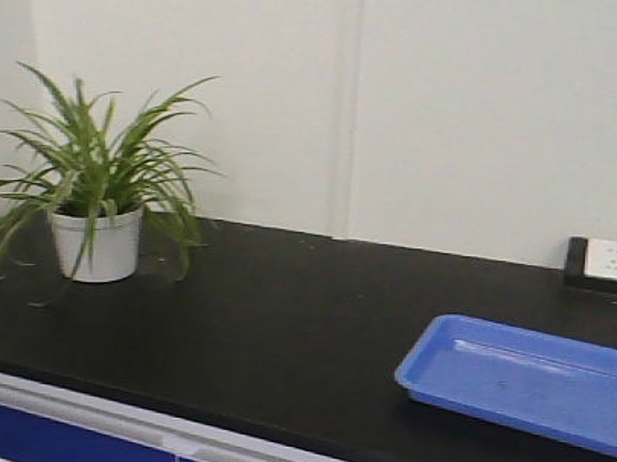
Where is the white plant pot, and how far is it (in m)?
(108, 243), 1.495 m
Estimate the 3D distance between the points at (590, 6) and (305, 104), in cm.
50.5
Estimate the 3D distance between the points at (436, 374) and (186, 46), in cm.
86.5
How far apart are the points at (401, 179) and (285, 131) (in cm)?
25.0
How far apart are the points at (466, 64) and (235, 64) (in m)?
0.440
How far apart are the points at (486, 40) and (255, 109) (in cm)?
44.5
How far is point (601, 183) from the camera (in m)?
1.329
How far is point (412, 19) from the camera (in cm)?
135.5
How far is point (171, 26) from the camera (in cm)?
151.2
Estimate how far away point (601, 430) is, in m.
0.944
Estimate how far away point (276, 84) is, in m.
1.480
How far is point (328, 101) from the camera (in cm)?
144.6
